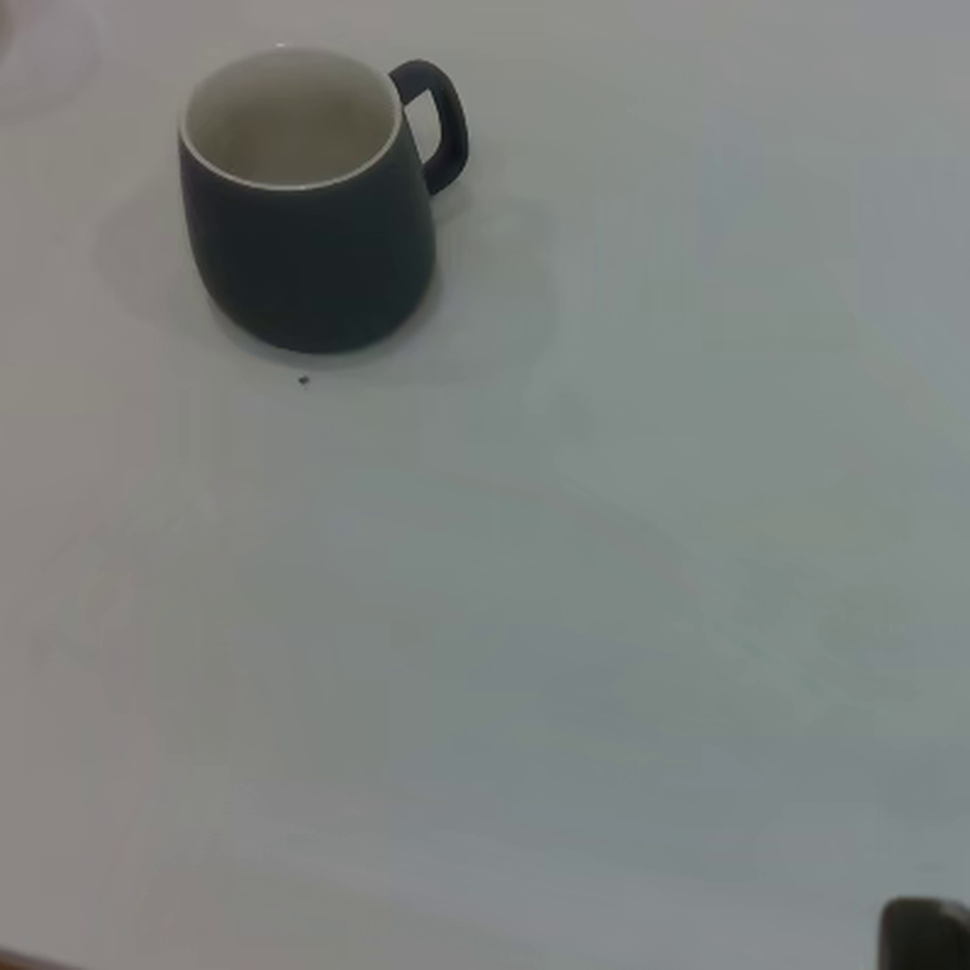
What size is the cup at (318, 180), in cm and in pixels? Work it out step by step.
Physical span ≈ 11.2 cm
Edge pixels: (299, 349), (334, 53)
Apparent span = √((334 - 299)² + (349 - 53)²) = 298 px
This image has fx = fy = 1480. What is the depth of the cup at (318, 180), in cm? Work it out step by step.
Depth = focal length · physical span / apparent span = 1480 · 11.2 / 298 = 55.6 cm
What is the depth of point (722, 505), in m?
0.57
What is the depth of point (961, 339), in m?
0.62
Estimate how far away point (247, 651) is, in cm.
52.7
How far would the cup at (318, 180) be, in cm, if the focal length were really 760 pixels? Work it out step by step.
Depth = focal length · physical span / apparent span = 760 · 11.2 / 298 = 28.6 cm
